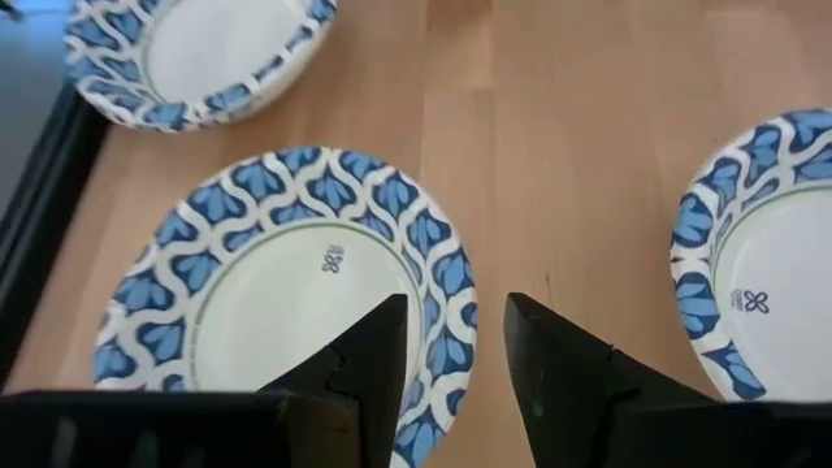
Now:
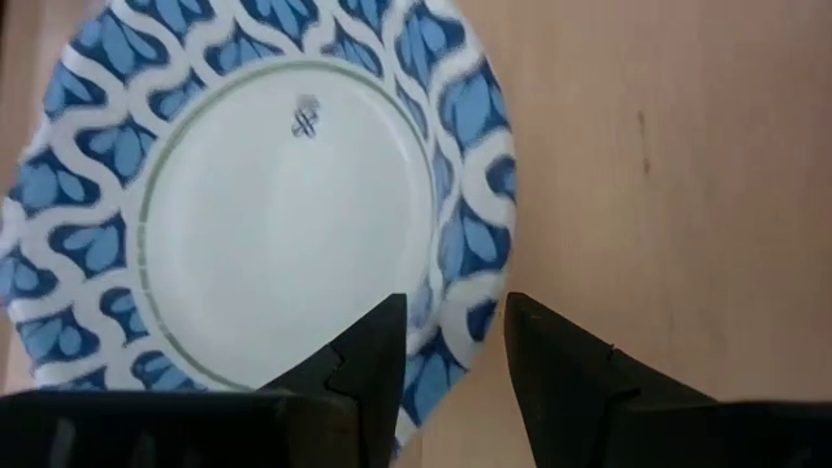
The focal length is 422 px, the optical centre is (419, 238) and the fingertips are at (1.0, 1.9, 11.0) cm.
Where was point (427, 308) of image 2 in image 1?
[419, 394]
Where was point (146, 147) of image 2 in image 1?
[212, 269]
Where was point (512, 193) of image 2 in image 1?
[475, 325]
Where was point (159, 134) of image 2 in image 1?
[222, 261]
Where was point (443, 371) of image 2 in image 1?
[431, 434]
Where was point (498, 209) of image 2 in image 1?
[467, 334]
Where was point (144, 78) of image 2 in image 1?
[225, 224]
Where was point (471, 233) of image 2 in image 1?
[451, 346]
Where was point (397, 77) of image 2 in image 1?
[404, 245]
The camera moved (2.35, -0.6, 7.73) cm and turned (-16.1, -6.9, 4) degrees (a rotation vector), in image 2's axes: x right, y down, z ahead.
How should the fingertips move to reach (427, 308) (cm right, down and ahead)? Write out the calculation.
Match in image 1: (419, 394)
Lens distortion: small
With the camera's turn undone = (419, 394) rotated by (16.1, 6.9, -4) degrees = (475, 268)
Parallax in x = 475 - 427 = 48 px
Pixels from centre = 475 - 419 = 56 px
Depth = (focal length · move right - pixels from centre · move ahead) / parallax = (422 · 2.35 - 56 · 7.73) / 48 = (991.7 - 432.88) / 48 = 558.82 / 48 = 11.6 cm
Right of the camera = (x - centre x) · depth / focal length = (427 - 419) · 11.6 / 422 = 0.2 cm
Down from the camera = (y - centre y) · depth / focal length = (308 - 238) · 11.6 / 422 = 1.9 cm
From the fingertips = (right, down, depth) - fingertips = (0.2, 1.9, 11.6) - (1.0, 1.9, 11.0) = (-0.8, 0.0, 0.6) cm
If I closed now, would that point be between the fingertips? maybe
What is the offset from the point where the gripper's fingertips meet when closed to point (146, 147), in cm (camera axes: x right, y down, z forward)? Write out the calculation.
Match in image 1: (212, 269)
Lens distortion: small
With the camera's turn undone = (212, 269) rotated by (16.1, 6.9, -4) degrees = (268, 163)
Parallax in x = 268 - 146 = 122 px
Pixels from centre = 268 - 419 = -151 px
Depth = (focal length · move right - pixels from centre · move ahead) / parallax = (422 · 2.35 - (-151) · 7.73) / 122 = (991.7 - (-1167.23)) / 122 = 2158.93 / 122 = 17.7 cm
Right of the camera ≈ -11.6 cm
Down from the camera ≈ -3.9 cm
From the fingertips = (right, down, depth) - fingertips = (-11.6, -3.9, 17.7) - (1.0, 1.9, 11.0) = (-12.6, -5.8, 6.7) cm
If I closed now, would that point be between the fingertips? no
